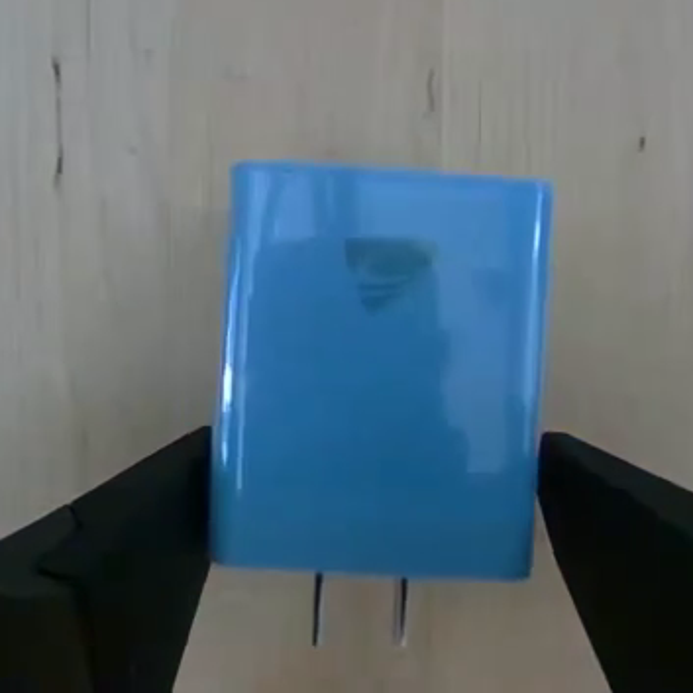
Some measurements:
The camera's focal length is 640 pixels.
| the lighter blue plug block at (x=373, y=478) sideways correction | left: 3 millimetres |
